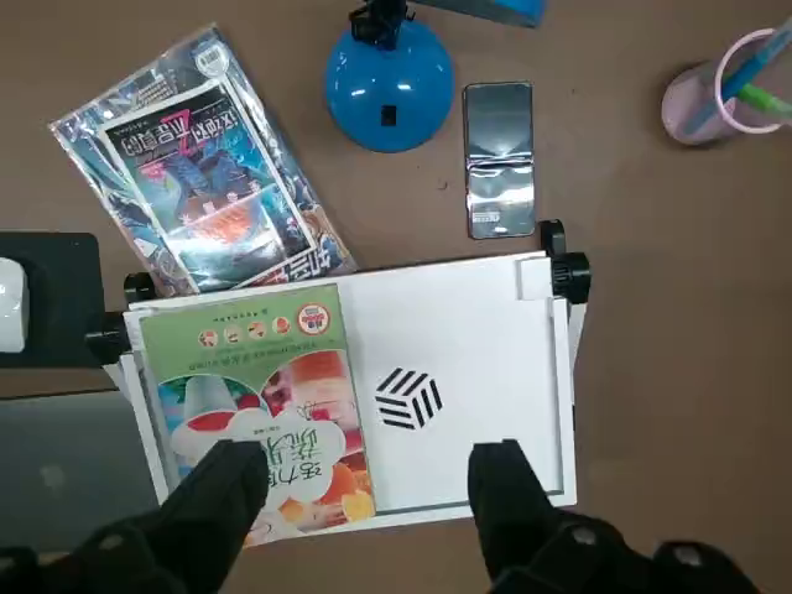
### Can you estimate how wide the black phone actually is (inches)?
3.0

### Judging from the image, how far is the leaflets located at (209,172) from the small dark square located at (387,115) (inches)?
7.9

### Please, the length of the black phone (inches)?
6.6

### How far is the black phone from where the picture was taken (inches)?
21.0

